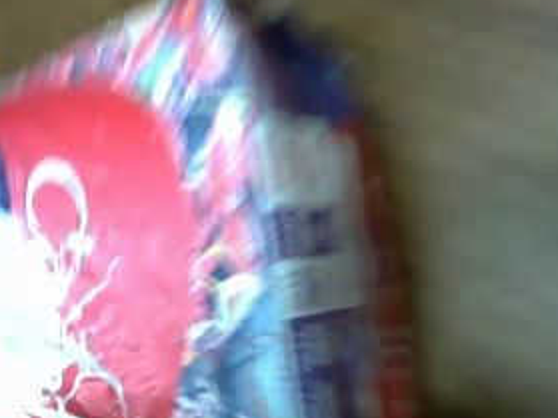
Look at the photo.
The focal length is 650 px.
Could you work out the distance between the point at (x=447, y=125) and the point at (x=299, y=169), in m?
around 0.049 m
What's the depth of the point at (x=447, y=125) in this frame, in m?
around 0.149 m
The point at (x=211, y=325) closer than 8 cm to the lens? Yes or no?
no
